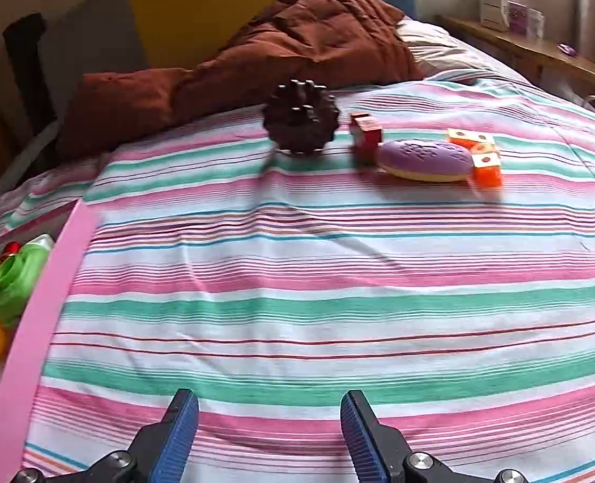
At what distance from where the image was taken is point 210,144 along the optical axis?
1.033ft

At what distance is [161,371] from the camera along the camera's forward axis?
145 millimetres

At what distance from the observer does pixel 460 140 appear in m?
0.239

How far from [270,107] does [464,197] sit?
163 mm

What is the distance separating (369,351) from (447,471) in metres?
0.081

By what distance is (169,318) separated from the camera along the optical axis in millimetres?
169

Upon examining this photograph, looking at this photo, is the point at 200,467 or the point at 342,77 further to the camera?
the point at 342,77

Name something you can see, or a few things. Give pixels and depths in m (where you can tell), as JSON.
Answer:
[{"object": "red block", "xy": [365, 134], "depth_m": 0.239}, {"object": "wooden side table", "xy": [532, 52]}]

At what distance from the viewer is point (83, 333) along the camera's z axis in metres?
0.166

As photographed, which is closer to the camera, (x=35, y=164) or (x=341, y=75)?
(x=341, y=75)

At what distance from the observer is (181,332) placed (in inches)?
6.41

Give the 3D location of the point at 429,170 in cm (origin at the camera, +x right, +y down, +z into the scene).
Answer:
(9.2, -5.3, 21.5)

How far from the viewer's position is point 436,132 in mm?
282

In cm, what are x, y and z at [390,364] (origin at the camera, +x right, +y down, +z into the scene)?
(4.3, 5.4, 13.7)

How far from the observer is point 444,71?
39.7 centimetres

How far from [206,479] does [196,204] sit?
0.194 meters

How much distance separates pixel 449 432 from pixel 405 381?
31 millimetres

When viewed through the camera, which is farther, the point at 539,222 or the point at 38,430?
the point at 539,222
